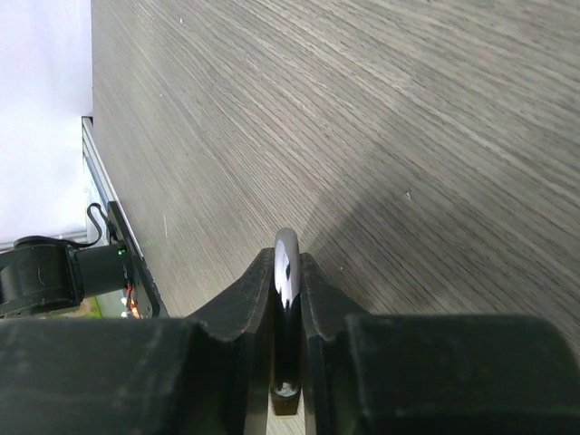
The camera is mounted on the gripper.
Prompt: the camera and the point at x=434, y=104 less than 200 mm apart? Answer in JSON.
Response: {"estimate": true}

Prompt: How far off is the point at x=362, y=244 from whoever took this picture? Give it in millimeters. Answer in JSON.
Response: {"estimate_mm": 151}

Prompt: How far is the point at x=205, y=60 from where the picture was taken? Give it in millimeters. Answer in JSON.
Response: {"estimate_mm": 237}

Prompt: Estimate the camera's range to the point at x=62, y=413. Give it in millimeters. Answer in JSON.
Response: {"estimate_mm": 29}

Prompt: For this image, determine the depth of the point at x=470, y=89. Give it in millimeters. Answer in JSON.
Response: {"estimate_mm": 107}

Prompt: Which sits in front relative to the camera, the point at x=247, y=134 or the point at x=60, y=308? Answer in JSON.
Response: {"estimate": "point at x=247, y=134"}

